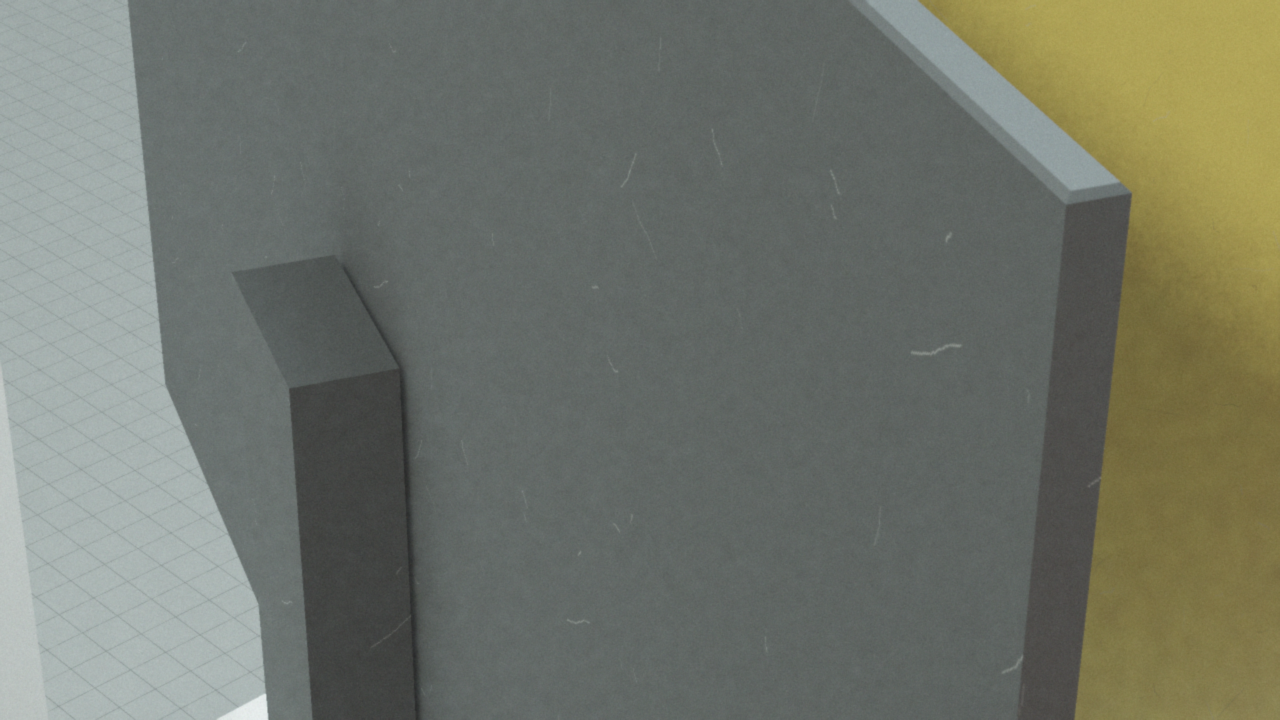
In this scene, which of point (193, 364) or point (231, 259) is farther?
point (193, 364)

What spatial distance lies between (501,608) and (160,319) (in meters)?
0.424

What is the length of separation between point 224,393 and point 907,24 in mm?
551

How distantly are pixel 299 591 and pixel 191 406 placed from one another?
0.998 ft

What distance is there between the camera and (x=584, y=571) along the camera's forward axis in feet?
1.649

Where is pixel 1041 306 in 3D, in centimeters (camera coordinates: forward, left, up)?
(30.6, -4.4, 0.6)

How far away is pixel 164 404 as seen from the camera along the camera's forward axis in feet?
8.832

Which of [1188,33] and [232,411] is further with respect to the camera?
[232,411]

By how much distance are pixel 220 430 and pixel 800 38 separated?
0.546 meters

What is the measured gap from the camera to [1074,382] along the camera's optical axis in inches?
12.16

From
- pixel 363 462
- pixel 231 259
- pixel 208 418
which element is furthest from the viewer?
pixel 208 418

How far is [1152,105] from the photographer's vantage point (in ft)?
2.116

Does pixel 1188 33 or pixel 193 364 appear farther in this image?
pixel 193 364

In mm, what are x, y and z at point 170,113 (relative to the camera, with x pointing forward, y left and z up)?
(862, 146, 77)

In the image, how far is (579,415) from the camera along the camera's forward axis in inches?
19.20

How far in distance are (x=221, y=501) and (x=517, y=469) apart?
1.267 feet

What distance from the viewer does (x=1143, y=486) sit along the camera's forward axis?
2.268 feet

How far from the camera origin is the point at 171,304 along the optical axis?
932 mm

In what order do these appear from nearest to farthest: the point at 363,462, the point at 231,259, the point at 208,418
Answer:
1. the point at 363,462
2. the point at 231,259
3. the point at 208,418

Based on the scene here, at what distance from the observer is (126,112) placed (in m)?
3.243

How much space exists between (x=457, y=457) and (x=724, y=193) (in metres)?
0.196

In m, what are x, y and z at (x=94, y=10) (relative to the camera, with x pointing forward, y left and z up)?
(3.492, 0.689, 0.441)

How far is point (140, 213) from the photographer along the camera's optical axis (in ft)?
9.936
